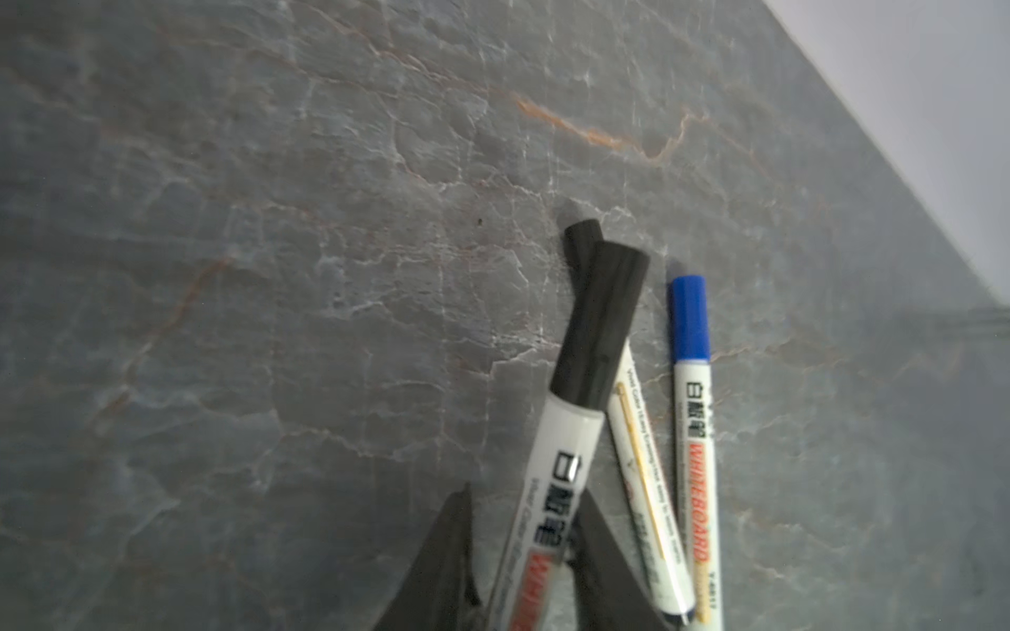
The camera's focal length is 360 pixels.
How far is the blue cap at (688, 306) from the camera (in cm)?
14.6
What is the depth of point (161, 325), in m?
0.081
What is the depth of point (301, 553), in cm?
8.8
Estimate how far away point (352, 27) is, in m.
0.111
